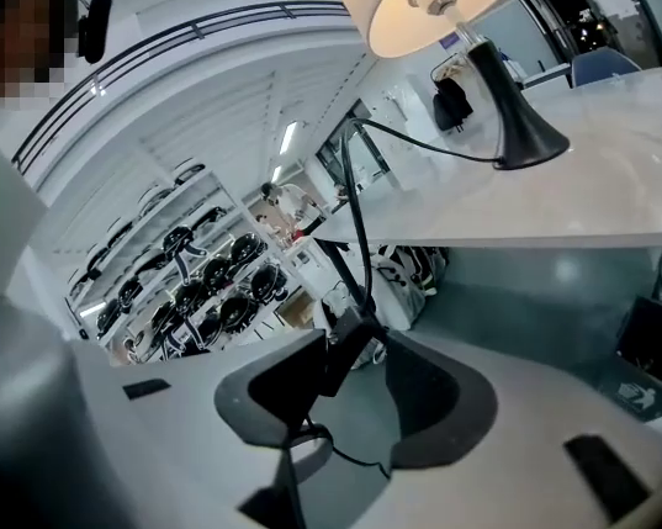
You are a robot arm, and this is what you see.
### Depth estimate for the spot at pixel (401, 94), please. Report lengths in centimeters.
218.8 centimeters or so.

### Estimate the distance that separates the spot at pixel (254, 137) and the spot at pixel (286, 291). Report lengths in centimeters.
I get 336.9 centimeters.

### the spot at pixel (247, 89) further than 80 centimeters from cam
yes

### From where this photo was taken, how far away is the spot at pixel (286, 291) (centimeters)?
158.3 centimeters, roughly.

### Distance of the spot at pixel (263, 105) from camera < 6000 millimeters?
yes

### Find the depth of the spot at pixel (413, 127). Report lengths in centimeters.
It's about 241.0 centimeters away.

